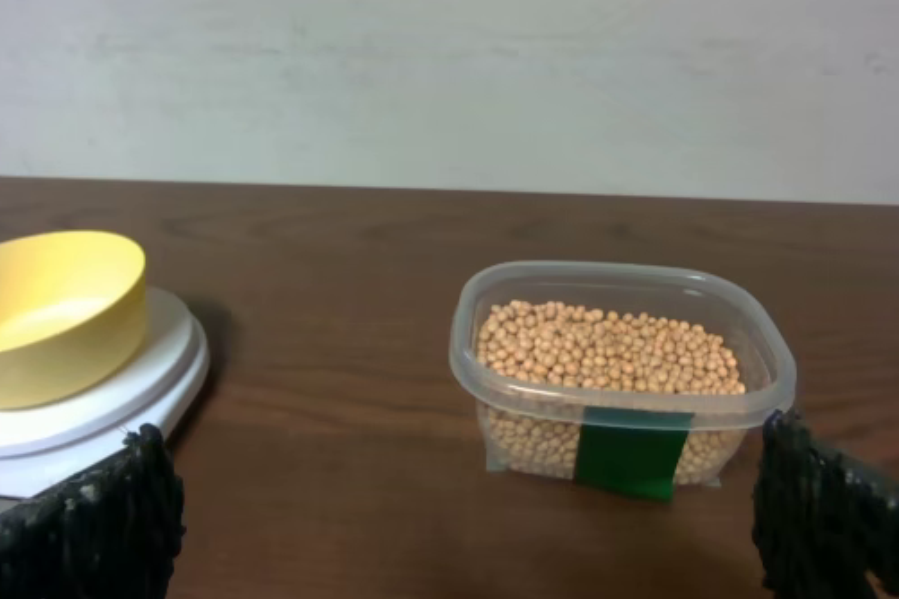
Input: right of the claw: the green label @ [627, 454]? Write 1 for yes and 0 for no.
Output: 1
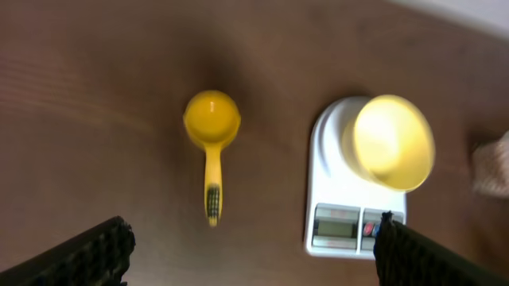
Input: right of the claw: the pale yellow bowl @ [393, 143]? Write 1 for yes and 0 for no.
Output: 1
